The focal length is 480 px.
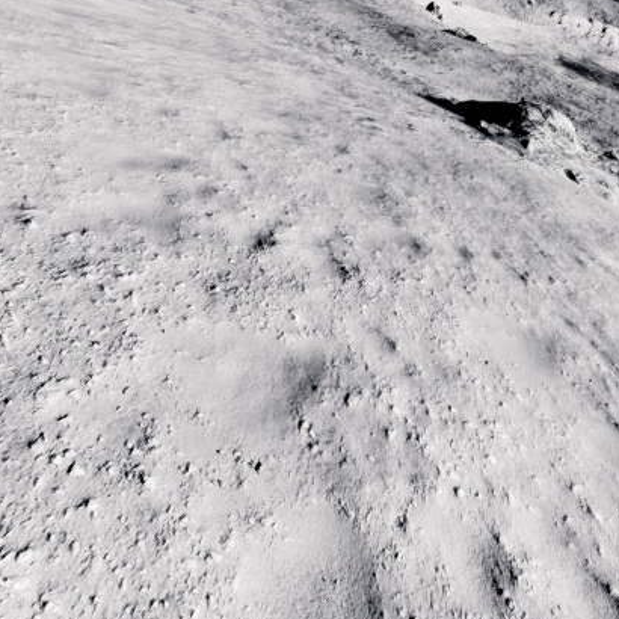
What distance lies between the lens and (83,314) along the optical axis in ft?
12.6

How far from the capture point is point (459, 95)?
3928 cm

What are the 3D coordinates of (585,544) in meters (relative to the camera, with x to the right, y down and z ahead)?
(2.30, 1.95, 4.33)

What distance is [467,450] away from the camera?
14.9ft

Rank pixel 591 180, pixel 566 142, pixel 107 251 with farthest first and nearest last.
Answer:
pixel 566 142, pixel 591 180, pixel 107 251

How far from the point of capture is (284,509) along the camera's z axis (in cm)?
331

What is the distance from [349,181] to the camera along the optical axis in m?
9.30

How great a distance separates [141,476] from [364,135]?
39.6 ft

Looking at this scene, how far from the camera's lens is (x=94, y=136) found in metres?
6.45

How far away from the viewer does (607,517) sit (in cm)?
472

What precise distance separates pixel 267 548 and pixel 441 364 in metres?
3.05

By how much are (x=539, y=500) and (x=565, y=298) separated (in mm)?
5333

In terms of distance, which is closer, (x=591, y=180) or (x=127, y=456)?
(x=127, y=456)

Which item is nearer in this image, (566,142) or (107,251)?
(107,251)

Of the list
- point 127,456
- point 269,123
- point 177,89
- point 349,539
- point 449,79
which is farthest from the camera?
point 449,79

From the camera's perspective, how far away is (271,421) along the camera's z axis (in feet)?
12.5

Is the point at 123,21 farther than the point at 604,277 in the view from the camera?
Yes

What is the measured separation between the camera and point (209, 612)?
2.68 m

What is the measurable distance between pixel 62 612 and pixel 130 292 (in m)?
2.54

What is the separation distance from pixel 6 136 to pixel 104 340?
3549 mm

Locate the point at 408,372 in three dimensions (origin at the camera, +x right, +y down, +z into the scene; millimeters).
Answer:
(999, 623, 5077)

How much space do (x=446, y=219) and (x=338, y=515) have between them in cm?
751

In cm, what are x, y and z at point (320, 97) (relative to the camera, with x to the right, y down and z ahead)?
(34, -703, 1552)
